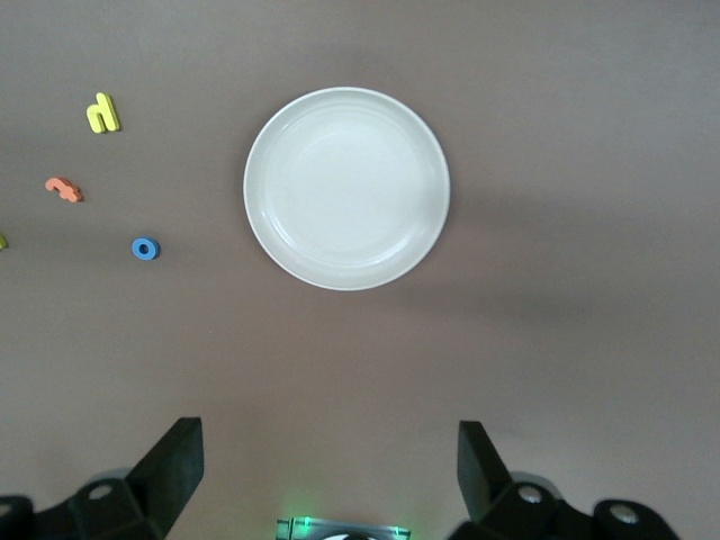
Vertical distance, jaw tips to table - 12.3 inches
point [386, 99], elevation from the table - 0.8 inches
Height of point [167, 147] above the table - 0.0 inches
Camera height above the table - 17.4 inches
